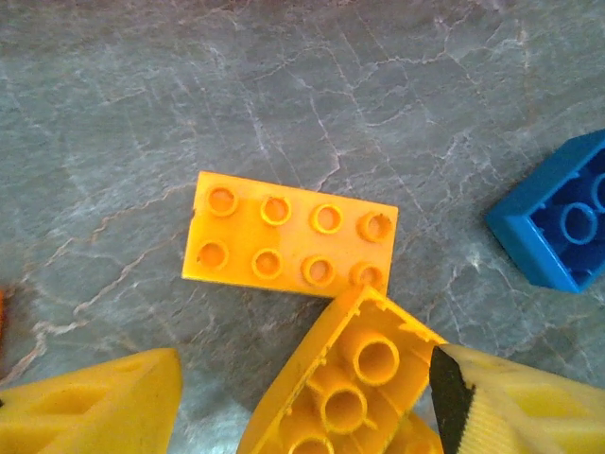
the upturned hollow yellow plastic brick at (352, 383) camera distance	105mm
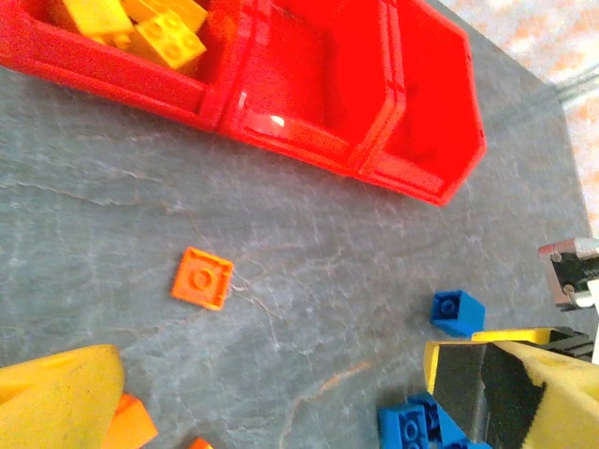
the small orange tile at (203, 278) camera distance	240mm
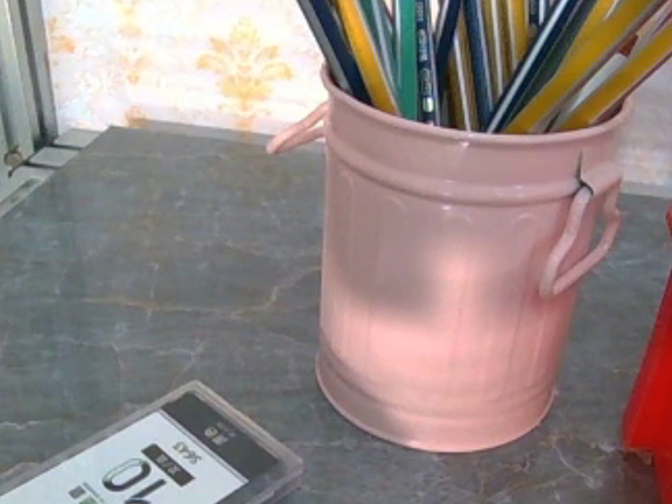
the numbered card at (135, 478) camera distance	244mm
